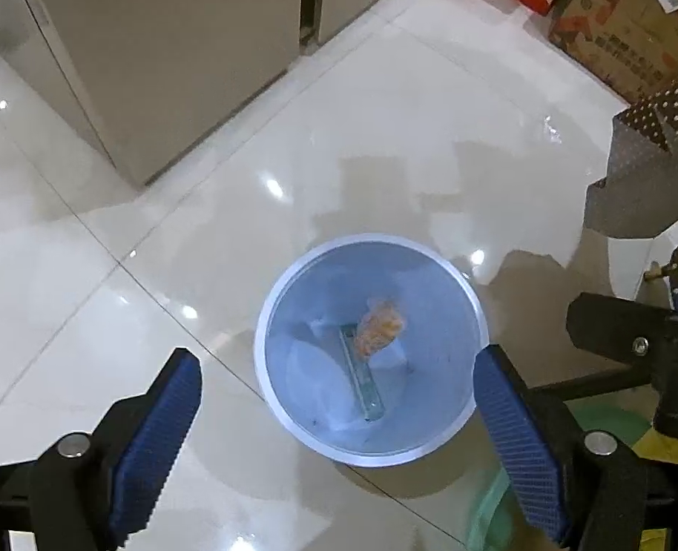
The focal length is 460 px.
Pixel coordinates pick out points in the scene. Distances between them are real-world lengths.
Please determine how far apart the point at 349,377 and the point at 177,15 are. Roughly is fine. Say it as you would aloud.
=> Fifty-eight centimetres
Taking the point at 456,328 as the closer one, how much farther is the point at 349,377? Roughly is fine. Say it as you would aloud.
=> Eighteen centimetres
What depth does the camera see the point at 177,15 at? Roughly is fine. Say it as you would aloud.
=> Fifty-one centimetres
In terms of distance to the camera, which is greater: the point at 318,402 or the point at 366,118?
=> The point at 366,118
